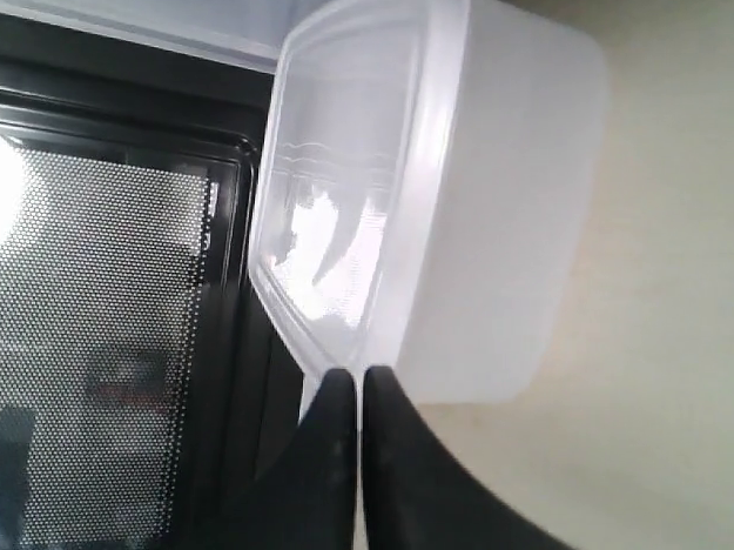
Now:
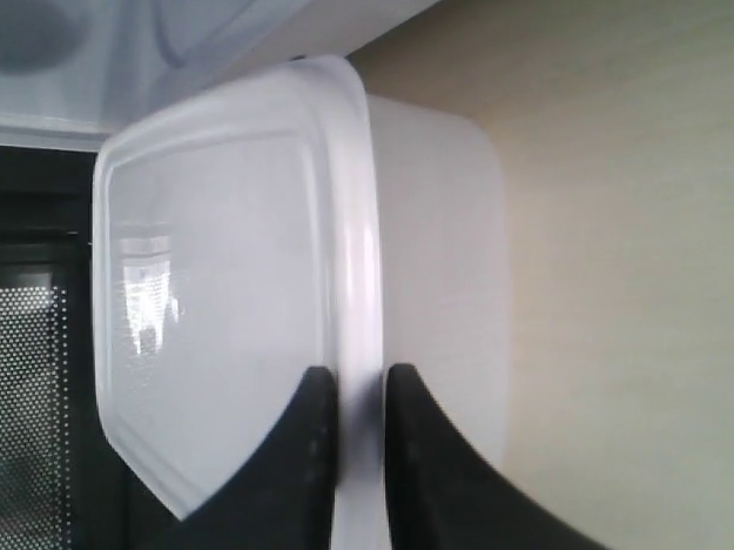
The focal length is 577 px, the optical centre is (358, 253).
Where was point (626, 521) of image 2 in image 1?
[629, 415]
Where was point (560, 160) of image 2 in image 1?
[635, 97]
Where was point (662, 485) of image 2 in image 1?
[664, 384]
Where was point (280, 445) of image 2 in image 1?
on the gripper
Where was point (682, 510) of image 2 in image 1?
[676, 406]
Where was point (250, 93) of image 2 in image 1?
[372, 16]
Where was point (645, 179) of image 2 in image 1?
[700, 113]
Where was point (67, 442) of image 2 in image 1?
[200, 314]
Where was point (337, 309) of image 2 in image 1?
[402, 183]
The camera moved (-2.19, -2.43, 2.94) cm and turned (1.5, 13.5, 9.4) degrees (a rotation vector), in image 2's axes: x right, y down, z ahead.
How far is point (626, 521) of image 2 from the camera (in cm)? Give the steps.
Same point in image 1: (629, 415)
Lens distortion: small
With the camera's turn undone = (629, 415) rotated by (-1.5, -13.5, -9.4) degrees = (500, 385)
Parallax in y = 385 - 521 = -136 px
Pixels from centre = 385 - 253 = 132 px
Depth = (focal length * move down - pixels from centre * move ahead) / parallax = (577 * (-2.43) - 132 * 2.94) / (-136) = (-1402.11 - 388.08) / (-136) = -1790.19 / (-136) = 13.2 cm
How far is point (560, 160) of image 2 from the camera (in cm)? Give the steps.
Same point in image 1: (635, 97)
Lens distortion: small
With the camera's turn undone = (635, 97) rotated by (-1.5, -13.5, -9.4) degrees = (457, 95)
Parallax in x = 457 - 560 = -103 px
Pixels from centre = 457 - 358 = 99 px
Depth = (focal length * move right - pixels from centre * move ahead) / parallax = (577 * (-2.19) - 99 * 2.94) / (-103) = (-1263.63 - 291.06) / (-103) = -1554.69 / (-103) = 15.1 cm
